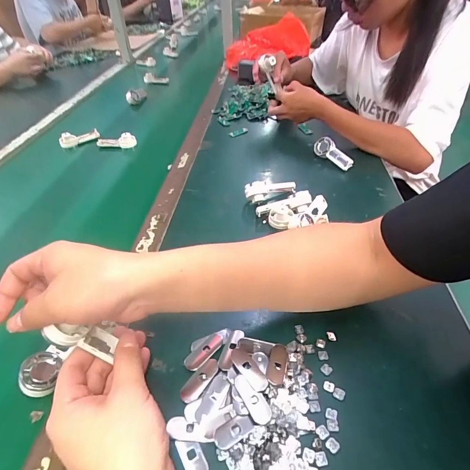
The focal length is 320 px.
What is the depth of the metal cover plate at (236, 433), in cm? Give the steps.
Opposite edges: (215, 444), (251, 419)
True span ≈ 4.0 cm
Span in pixels = √((251 − 215)² + (444 − 419)²) = 44 px
Distance = focal length × true span ÷ span in pixels = 320 × 4.0 ÷ 44 = 29.1 cm
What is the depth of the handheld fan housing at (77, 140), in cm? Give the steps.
Opposite edges: (58, 141), (100, 136)
True span ≈ 9.7 cm
Span in pixels = √((100 − 58)² + (141 − 136)²) = 42 px
Distance = focal length × true span ÷ span in pixels = 320 × 9.7 ÷ 42 = 73.9 cm
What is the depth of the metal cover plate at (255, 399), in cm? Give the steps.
Opposite edges: (238, 374), (266, 424)
True span ≈ 5.6 cm
Span in pixels = √((266 − 238)² + (424 − 374)²) = 57 px
Distance = focal length × true span ÷ span in pixels = 320 × 5.6 ÷ 57 = 31.4 cm
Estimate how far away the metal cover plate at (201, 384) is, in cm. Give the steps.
Opposite edges: (215, 359), (182, 401)
True span ≈ 5.6 cm
Span in pixels = √((215 − 182)² + (401 − 359)²) = 53 px
Distance = focal length × true span ÷ span in pixels = 320 × 5.6 ÷ 53 = 33.8 cm
